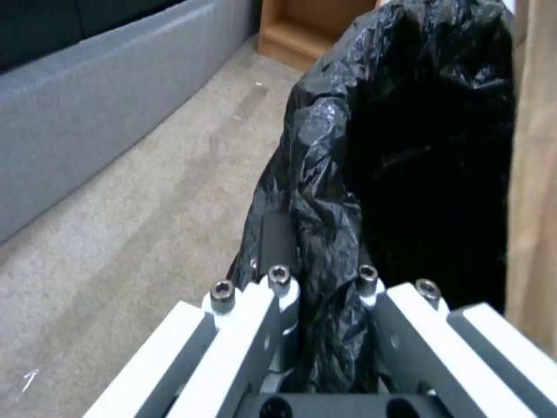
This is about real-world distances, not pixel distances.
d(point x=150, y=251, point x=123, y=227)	7 cm
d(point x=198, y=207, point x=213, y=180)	7 cm
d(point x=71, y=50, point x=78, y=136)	11 cm
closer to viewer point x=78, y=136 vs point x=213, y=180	point x=78, y=136
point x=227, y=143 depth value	73 cm
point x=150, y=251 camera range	51 cm
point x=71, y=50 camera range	48 cm
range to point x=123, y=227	52 cm
